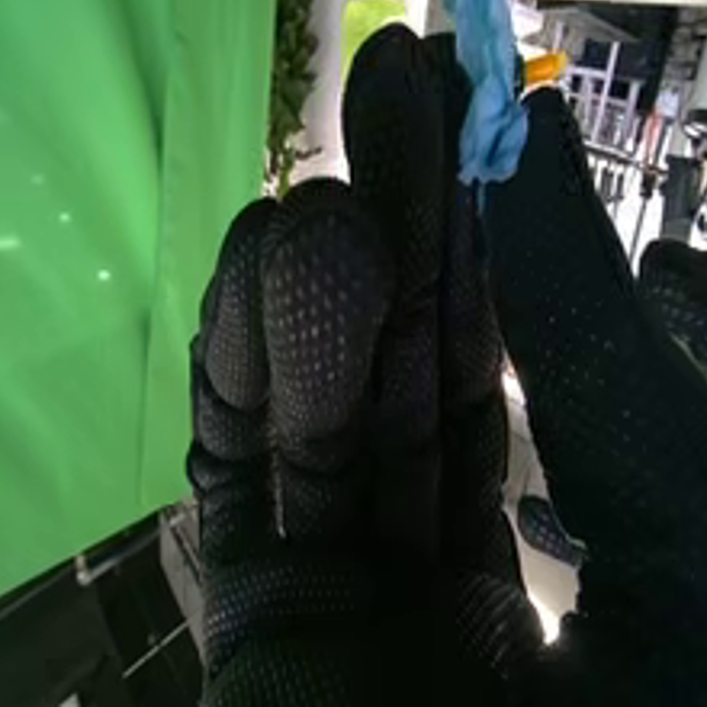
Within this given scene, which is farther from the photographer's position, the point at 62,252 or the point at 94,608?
the point at 94,608

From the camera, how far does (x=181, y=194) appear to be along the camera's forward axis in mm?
1142

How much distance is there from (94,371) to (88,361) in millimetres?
25

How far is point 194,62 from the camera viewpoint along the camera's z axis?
42.75 inches

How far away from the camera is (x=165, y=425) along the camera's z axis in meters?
1.26

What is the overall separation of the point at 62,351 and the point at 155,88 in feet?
1.63

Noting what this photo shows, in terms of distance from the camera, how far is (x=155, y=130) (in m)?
1.06

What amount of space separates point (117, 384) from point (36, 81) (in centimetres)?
49.9

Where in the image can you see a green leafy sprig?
[294,88]

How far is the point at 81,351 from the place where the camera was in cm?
105.4

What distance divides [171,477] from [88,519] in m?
0.25

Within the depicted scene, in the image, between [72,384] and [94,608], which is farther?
[94,608]

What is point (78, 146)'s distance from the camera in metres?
0.95

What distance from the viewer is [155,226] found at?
1.12 metres

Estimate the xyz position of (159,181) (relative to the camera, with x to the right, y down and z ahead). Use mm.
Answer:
(-590, -294, 1096)

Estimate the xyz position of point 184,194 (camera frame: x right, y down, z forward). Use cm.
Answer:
(-53.6, -28.4, 114.9)

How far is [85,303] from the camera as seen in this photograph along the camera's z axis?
1.04 meters
